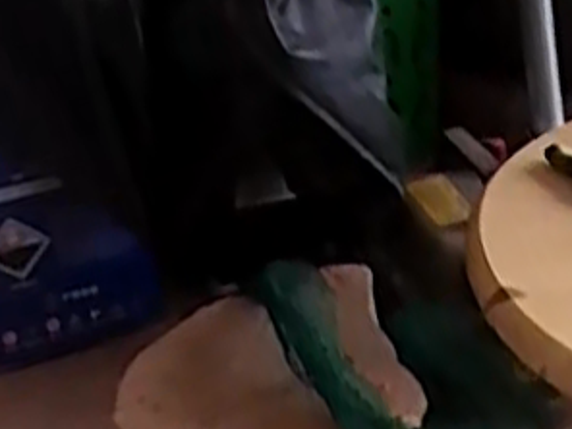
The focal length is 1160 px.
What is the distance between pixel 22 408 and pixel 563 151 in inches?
28.27

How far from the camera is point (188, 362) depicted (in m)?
0.886

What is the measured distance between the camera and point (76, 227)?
3.613 ft

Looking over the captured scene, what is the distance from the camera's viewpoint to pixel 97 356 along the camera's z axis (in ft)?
3.861

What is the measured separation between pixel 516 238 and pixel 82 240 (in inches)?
25.75

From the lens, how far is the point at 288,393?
2.772ft

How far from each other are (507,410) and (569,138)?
0.366 metres

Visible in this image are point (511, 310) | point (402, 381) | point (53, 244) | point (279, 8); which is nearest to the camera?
point (511, 310)

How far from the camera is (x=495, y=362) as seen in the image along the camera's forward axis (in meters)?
0.918

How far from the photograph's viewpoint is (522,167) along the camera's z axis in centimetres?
59.8

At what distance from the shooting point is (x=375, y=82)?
1.053 meters

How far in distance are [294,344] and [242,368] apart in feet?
0.144

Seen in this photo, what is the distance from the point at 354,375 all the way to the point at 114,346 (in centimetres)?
41.8

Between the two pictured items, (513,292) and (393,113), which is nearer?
(513,292)

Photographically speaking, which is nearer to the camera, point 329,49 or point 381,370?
point 381,370

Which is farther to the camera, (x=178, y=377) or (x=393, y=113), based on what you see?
(x=393, y=113)

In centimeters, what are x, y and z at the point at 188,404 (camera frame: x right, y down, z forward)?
(-7.2, 14.1, 85.9)

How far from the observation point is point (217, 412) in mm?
850

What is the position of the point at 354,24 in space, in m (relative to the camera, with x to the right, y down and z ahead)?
(0.062, -0.172, 1.047)

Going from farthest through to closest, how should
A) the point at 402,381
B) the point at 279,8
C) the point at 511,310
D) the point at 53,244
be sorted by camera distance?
the point at 53,244
the point at 279,8
the point at 402,381
the point at 511,310

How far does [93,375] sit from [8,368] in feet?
0.284

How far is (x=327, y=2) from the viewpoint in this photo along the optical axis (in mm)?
1031

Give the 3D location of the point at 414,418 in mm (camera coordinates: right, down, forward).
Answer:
(90, 143, 808)
